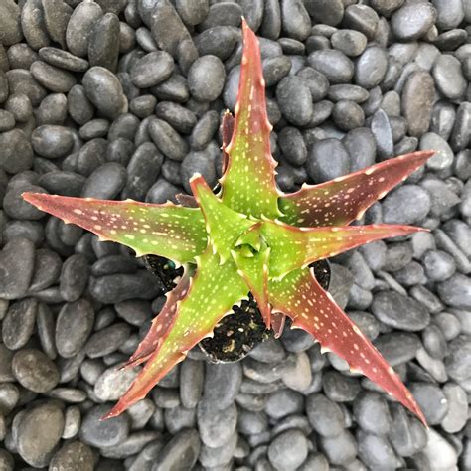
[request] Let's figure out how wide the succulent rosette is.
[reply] 158 millimetres
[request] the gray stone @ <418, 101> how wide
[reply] 18 millimetres
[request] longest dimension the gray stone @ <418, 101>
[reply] 39 millimetres
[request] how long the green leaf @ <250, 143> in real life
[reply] 78 millimetres
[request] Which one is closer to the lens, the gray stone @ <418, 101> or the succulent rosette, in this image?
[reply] the succulent rosette
